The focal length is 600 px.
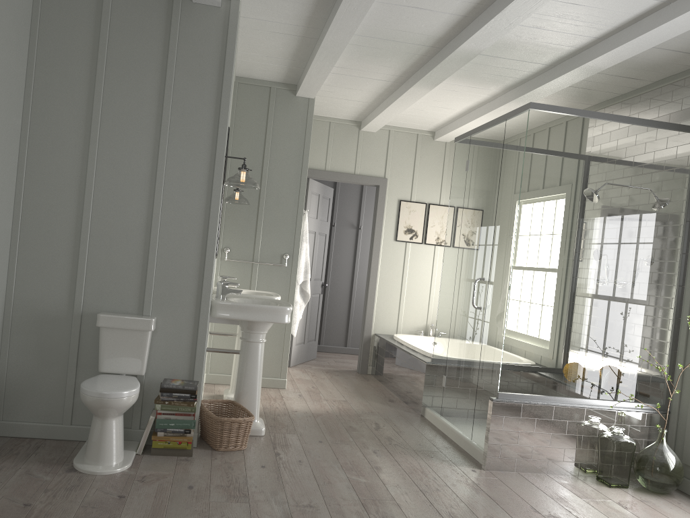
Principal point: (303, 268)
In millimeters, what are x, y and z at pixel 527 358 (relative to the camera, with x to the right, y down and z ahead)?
(1446, 582, 3848)

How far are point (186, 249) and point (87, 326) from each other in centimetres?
75

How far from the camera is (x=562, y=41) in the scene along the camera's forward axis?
12.5 ft

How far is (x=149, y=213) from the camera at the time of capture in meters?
3.58

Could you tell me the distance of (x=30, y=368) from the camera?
139 inches

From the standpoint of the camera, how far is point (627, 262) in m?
3.92

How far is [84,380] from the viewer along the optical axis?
3.27 meters

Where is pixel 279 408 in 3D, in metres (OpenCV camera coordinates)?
(-0.19, 1.13, 4.80)

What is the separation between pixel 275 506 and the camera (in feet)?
9.59

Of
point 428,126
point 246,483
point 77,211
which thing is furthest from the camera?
point 428,126

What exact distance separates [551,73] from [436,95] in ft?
3.80

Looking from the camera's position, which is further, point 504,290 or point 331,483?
point 504,290

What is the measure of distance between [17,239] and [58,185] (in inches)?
15.4

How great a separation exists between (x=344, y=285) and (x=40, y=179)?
16.3 feet

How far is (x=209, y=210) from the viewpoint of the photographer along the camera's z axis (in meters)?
3.63

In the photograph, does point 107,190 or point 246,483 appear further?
point 107,190

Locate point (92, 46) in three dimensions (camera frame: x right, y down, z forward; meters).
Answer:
(-1.24, -1.30, 3.51)

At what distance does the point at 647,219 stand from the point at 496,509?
2.17 meters

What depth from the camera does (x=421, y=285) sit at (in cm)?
673

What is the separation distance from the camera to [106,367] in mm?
3474

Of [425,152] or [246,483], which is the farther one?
[425,152]

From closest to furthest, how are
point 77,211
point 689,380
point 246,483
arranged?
point 246,483, point 77,211, point 689,380

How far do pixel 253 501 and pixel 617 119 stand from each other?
3.25 m
